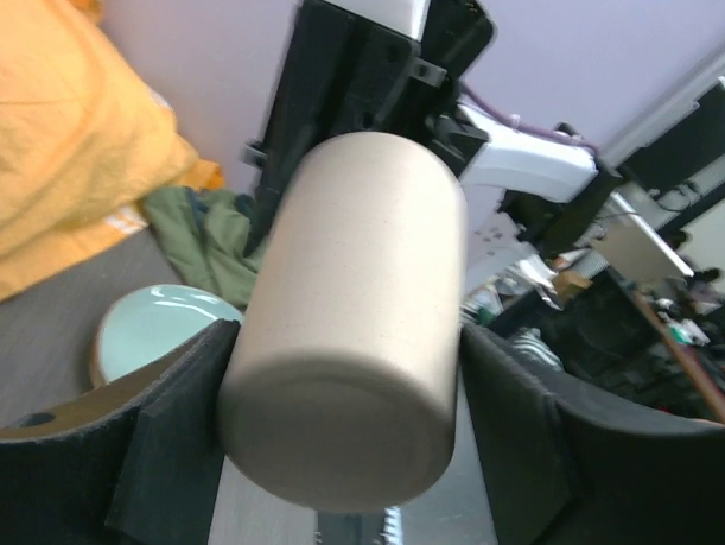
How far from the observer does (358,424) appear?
11.1 centimetres

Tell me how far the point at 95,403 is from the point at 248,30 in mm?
737

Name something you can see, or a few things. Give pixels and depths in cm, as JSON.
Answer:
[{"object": "pale green flower plate", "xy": [147, 324], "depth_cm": 52.4}, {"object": "beige cup", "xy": [361, 296], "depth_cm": 11.8}]

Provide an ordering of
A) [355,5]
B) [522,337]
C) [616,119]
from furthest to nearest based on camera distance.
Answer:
[522,337] → [616,119] → [355,5]

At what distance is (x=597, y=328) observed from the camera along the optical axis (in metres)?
2.704

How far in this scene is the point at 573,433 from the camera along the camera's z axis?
0.239 ft

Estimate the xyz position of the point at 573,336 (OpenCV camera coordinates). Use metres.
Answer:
(1.224, 0.371, 2.690)

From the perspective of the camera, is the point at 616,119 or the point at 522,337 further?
the point at 522,337

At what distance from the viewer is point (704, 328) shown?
123.65 inches

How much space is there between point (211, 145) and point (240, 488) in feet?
1.851

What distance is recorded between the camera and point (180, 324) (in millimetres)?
555

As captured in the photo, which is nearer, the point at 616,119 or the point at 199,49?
the point at 199,49

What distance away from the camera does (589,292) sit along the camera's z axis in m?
2.838

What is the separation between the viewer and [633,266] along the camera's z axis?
45.96 inches

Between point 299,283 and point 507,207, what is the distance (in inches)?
19.29

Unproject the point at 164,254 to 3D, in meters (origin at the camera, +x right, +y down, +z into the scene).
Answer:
(-0.272, -0.024, 0.636)

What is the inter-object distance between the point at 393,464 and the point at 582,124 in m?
0.853

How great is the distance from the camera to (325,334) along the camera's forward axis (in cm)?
10.9
